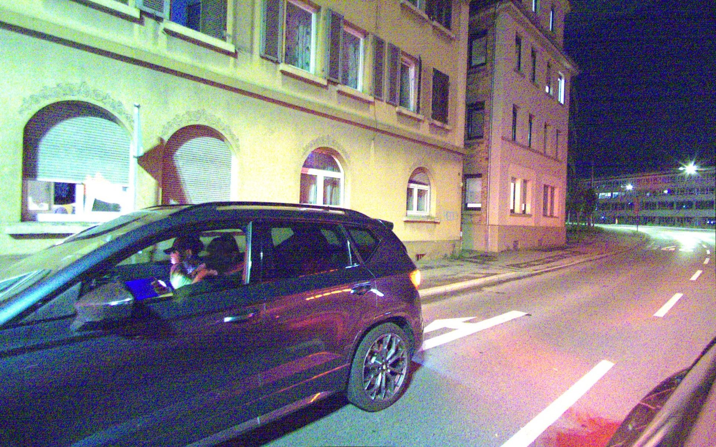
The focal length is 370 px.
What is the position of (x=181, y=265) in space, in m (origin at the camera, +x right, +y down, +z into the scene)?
(-1.35, 0.35, 2.92)

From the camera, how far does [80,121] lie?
19.0 ft

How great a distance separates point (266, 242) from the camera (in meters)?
2.69

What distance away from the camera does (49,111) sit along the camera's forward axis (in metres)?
5.56

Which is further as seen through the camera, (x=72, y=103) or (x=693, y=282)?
(x=693, y=282)

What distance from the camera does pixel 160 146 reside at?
254 inches

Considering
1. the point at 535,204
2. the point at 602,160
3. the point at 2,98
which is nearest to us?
the point at 2,98

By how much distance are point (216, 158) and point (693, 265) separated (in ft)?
51.2

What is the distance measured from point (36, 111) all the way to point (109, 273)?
3.89m

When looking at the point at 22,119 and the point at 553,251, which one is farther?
the point at 553,251

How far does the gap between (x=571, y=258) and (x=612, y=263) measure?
1.25m

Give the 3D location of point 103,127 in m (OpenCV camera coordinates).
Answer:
(-4.06, -1.43, 6.02)

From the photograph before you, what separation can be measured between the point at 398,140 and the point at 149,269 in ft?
28.6

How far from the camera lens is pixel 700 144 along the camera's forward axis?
95.5 ft

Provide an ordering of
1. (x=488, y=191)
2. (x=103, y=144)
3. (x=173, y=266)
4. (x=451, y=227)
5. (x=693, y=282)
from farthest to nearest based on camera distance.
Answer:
(x=488, y=191) > (x=451, y=227) > (x=693, y=282) > (x=103, y=144) > (x=173, y=266)

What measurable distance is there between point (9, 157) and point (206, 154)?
286 cm

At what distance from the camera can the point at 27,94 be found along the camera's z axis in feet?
17.2

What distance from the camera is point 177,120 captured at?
6.64 m

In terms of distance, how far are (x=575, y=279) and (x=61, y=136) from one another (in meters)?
11.3

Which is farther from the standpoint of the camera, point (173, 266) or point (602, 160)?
point (602, 160)

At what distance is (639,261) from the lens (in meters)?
13.9

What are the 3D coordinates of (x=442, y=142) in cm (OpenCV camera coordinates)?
(296, -246, 1232)

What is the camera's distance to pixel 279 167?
8148 millimetres
